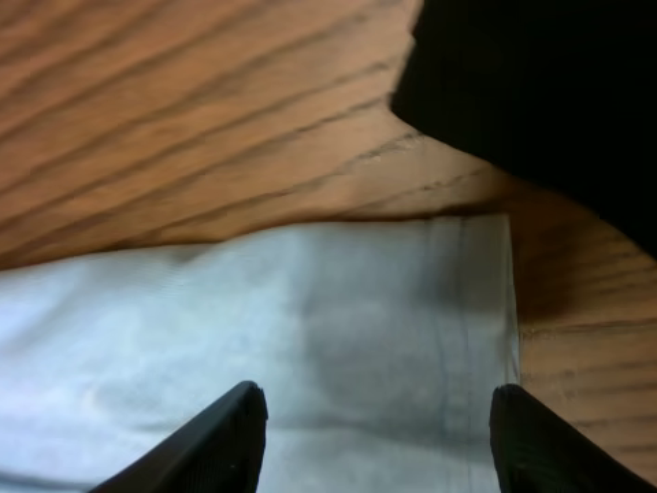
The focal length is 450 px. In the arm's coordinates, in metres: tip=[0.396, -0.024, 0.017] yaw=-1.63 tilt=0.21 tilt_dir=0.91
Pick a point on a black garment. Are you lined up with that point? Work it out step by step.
Black garment: pixel (637, 102)
Spot straight below the gripper: (391, 351)
Offset right in the image ≈ 0.046 m
Offset up in the image ≈ 0.063 m
Image right, in the arm's axes = (cos(yaw), sin(yaw)) = (cos(-1.63), sin(-1.63)) = (-0.059, -0.998)
Image up, in the arm's axes = (-sin(yaw), cos(yaw)) = (0.998, -0.059)
Move = offset right × image right + offset up × image up = 0.046 × (-0.059, -0.998) + 0.063 × (0.998, -0.059) = (0.060, -0.050) m
Target = tip + move = (0.396, -0.024) + (0.060, -0.050) = (0.456, -0.074) m
Length of the move = √(0.060² + (-0.050)²) = 0.078 m
Lined up (within 0.02 m)? 0.078 ≥ 0.02, so no
